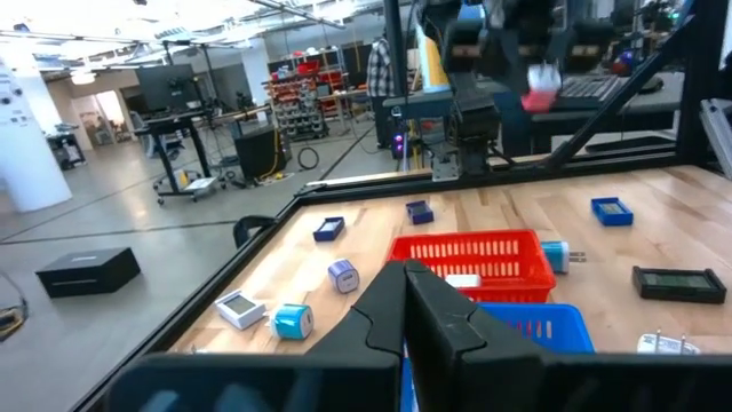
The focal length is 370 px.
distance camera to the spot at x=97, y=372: 1.67 m
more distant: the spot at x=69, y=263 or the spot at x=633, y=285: the spot at x=69, y=263
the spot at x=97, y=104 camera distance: 4.94 m
